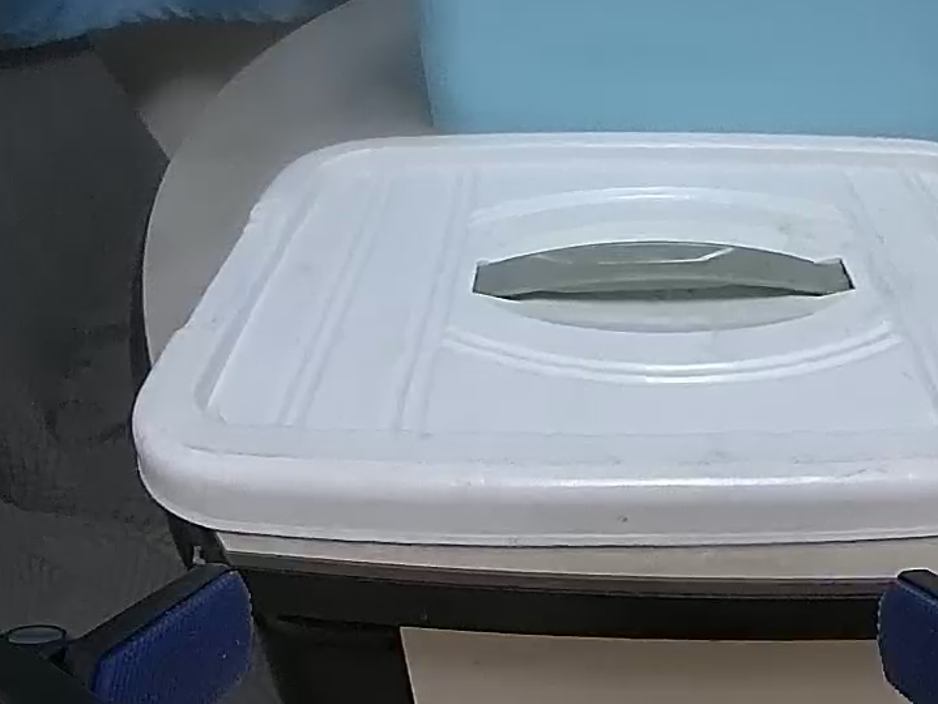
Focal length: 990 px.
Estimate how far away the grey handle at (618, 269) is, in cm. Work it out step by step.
Actual size ≈ 13.3 cm
Edges: (475, 271), (844, 267)
Apparent size = sqrt((844 - 475)^2 + (271 - 267)^2) = 369 px
Distance = focal length * actual size / apparent size = 990 * 13.3 / 369 = 35.7 cm
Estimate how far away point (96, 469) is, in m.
0.753
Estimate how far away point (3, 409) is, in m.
0.713
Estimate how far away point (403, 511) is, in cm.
25.9
